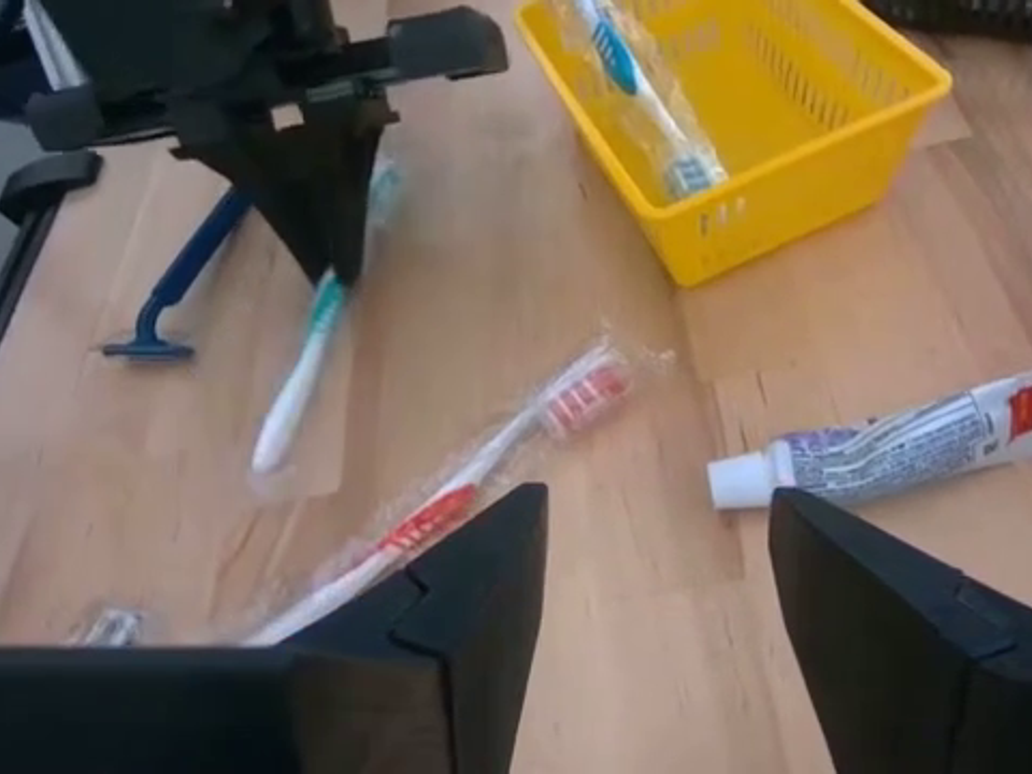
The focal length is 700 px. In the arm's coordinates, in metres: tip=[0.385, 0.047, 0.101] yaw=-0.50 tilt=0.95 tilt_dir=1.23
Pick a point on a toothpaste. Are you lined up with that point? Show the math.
Toothpaste: pixel (895, 441)
Spot straight below the gripper: (727, 665)
Gap right in the image ≈ 0.056 m
Gap up in the image ≈ 0.057 m
Image right, in the arm's axes = (cos(yaw), sin(yaw)) = (cos(-0.50), sin(-0.50)) = (0.878, -0.479)
Image up, in the arm's axes = (-sin(yaw), cos(yaw)) = (0.479, 0.878)
Move = gap right × image right + gap up × image up = 0.056 × (0.878, -0.479) + 0.057 × (0.479, 0.878) = (0.076, 0.023) m
Goal = tip + move = (0.385, 0.047) + (0.076, 0.023) = (0.461, 0.070) m
Distance to move = √(0.076² + 0.023²) = 0.079 m
Lined up (within 0.02 m)? 0.079 ≥ 0.02, so no
